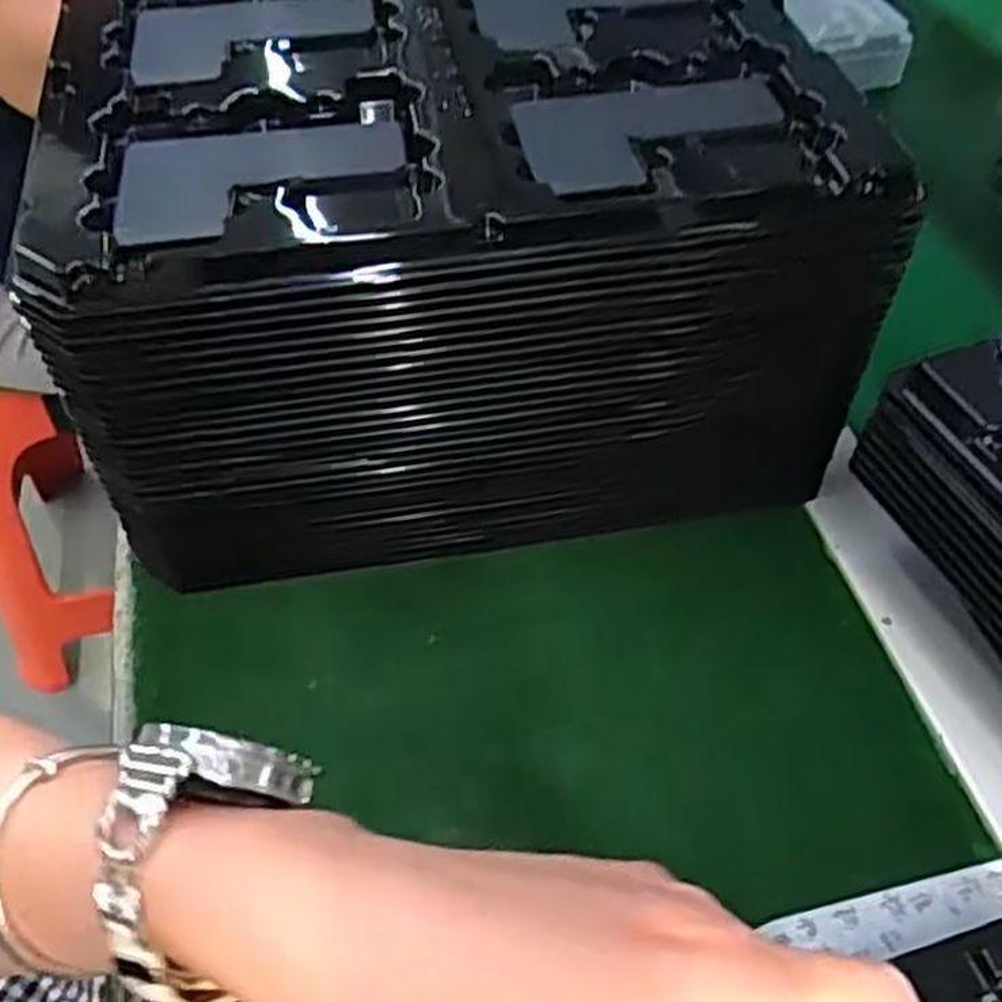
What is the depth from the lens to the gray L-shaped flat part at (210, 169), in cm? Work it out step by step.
Edge pixels: (118, 191), (405, 164)
True span across the view ~ 9.8 cm
Span in the image = sqrt((405 - 118)**2 + (191 - 164)**2) = 288 px
Focal length ~ 980 px
Distance from the camera = focal length * true span / span in the image = 980 * 9.8 / 288 = 33.3 cm
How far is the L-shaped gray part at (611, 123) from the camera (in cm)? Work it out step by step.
Edge pixels: (521, 149), (784, 117)
True span across the view ~ 9.3 cm
Span in the image = sqrt((784 - 521)**2 + (149 - 117)**2) = 265 px
Distance from the camera = focal length * true span / span in the image = 980 * 9.3 / 265 = 34.4 cm
